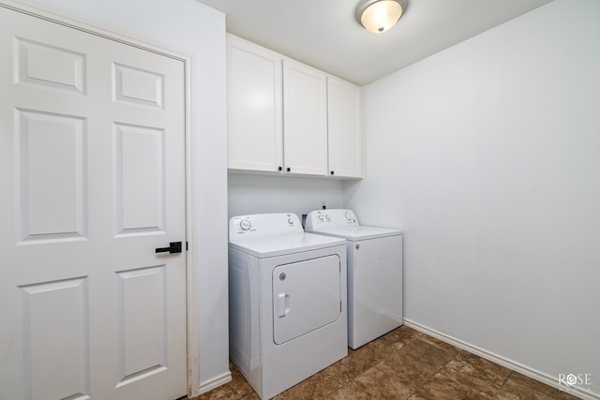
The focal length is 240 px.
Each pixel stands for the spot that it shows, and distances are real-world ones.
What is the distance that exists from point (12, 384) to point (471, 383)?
2464mm

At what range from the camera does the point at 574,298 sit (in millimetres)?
1481

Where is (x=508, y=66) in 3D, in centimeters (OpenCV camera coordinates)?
(149, -95, 172)

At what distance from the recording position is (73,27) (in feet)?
3.90

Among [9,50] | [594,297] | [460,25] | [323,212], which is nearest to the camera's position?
[9,50]

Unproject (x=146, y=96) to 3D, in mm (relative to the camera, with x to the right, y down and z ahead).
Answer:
(-878, -591, 1380)

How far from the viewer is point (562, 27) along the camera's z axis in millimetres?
1513

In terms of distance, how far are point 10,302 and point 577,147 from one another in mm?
3098

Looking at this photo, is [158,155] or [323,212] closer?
[158,155]

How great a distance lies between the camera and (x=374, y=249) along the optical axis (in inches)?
80.9

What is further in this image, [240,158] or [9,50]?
[240,158]

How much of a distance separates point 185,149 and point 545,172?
2318mm

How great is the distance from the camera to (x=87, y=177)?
4.02ft

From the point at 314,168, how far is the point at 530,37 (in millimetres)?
1765

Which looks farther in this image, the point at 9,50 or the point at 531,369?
the point at 531,369

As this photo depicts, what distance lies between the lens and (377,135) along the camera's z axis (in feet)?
8.49

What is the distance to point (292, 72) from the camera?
85.1 inches

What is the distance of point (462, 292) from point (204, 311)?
197cm

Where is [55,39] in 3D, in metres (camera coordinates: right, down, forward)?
(-1.17, -0.77, 1.16)

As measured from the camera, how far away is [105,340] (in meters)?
1.26

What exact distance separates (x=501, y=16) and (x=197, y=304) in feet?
9.20

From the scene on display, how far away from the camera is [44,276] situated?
3.71 feet

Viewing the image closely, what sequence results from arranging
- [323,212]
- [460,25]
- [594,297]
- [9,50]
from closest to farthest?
[9,50] < [594,297] < [460,25] < [323,212]
